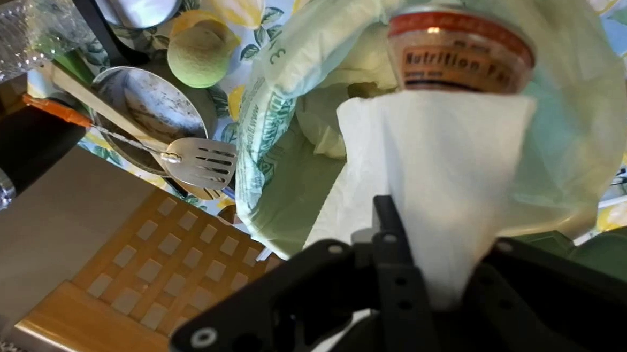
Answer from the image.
Q1. Depth of the slotted spatula at pixel (201,163) from the viewer? Answer in cm. Leave out the unit.
A1. 51.1

Q2. How far is the small pan at pixel (148,102) from the red-banded can at pixel (458,53)? Answer in cm. Leave out the unit.
A2. 49.2

Q3. The point at (271,90) is less than 12 cm from camera, true?
A3. No

